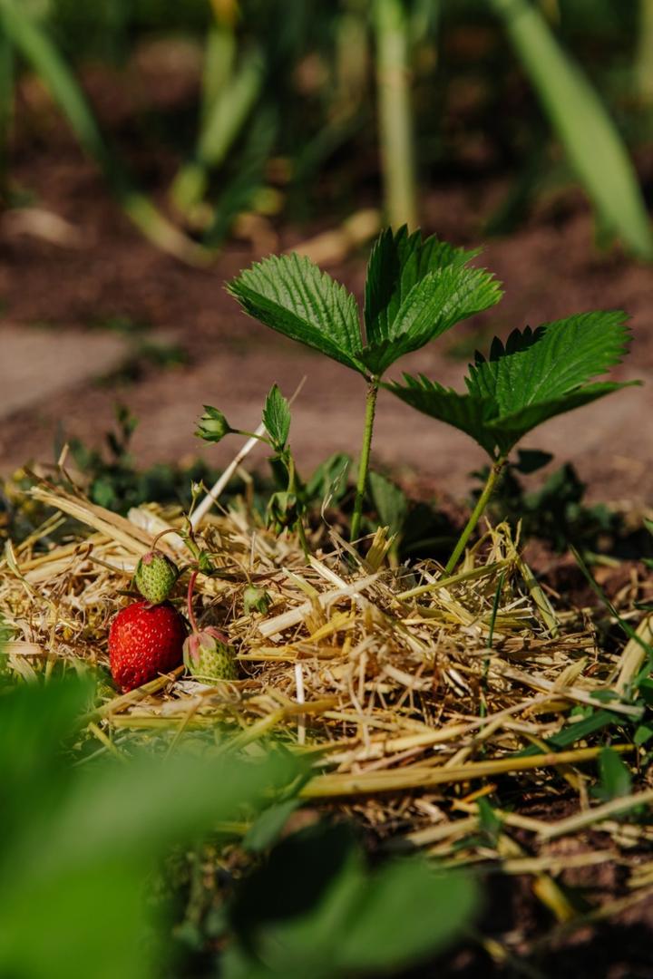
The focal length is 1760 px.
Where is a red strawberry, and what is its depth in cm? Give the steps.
Position in the image: (145, 644)
Edges: (118, 684), (170, 603)
Apparent span = √((170 - 118)² + (684 - 603)²) = 96 px
Physical span ≈ 3.4 cm
Depth = focal length × physical span / apparent span = 1760 × 3.4 / 96 = 62.3 cm
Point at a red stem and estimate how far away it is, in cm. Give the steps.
Position in the image: (191, 602)
Edges: (192, 573), (195, 634)
Apparent span = √((195 - 192)² + (634 - 573)²) = 61 px
Physical span ≈ 2.2 cm
Depth = focal length × physical span / apparent span = 1760 × 2.2 / 61 = 63.5 cm
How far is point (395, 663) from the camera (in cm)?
60.5
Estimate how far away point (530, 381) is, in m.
0.61
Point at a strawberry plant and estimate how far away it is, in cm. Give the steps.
Position in the image: (414, 321)
Edges: (229, 289), (625, 386)
Apparent span = √((625 - 229)² + (386 - 289)²) = 408 px
Physical span ≈ 14.3 cm
Depth = focal length × physical span / apparent span = 1760 × 14.3 / 408 = 61.7 cm
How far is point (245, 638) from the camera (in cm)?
63.7
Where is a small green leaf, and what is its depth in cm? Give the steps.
Position in the image: (549, 360)
Edges: (470, 392), (627, 329)
Apparent span = √((627 - 470)² + (392 - 329)²) = 169 px
Physical span ≈ 5.9 cm
Depth = focal length × physical span / apparent span = 1760 × 5.9 / 169 = 61.4 cm
